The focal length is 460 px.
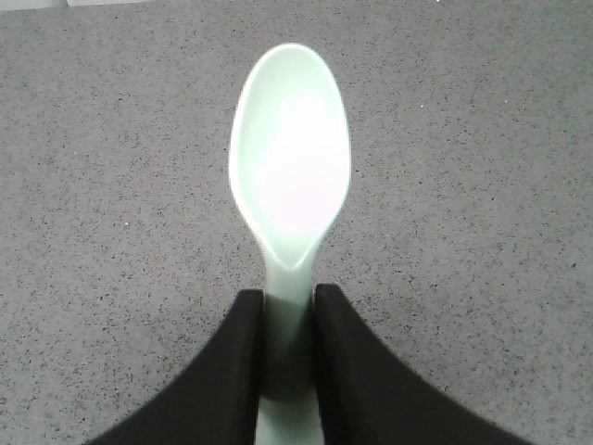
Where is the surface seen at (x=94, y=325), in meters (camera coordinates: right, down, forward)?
(-0.166, 0.106, 0.400)

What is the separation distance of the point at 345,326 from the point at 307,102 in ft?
0.240

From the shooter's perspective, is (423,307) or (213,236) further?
(213,236)

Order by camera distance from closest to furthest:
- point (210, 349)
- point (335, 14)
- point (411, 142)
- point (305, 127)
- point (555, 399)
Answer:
point (210, 349)
point (305, 127)
point (555, 399)
point (411, 142)
point (335, 14)

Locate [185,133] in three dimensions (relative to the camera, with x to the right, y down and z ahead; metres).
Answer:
(-0.109, -0.075, 0.497)

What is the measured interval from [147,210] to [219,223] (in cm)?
7.3

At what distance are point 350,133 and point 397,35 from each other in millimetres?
161

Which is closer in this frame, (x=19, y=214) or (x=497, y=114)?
(x=19, y=214)

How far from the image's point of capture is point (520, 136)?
48.6 centimetres

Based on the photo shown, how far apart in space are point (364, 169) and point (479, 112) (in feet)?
0.484

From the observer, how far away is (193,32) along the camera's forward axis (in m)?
0.570

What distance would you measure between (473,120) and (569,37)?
18.5 centimetres

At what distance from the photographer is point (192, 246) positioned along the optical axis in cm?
43.3

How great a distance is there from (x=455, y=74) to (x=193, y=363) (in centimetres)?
52.6

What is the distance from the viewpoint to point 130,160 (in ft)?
1.577

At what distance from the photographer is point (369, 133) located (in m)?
0.493

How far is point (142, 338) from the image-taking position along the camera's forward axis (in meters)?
0.394

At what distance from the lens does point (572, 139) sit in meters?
0.483

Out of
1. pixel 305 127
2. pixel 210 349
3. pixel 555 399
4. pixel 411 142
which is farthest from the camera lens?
pixel 411 142

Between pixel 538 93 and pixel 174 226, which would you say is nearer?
pixel 174 226

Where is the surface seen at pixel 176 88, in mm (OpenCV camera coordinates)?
(-126, -131, 527)

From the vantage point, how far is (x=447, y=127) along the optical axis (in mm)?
494

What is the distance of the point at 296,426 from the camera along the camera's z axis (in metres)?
0.114
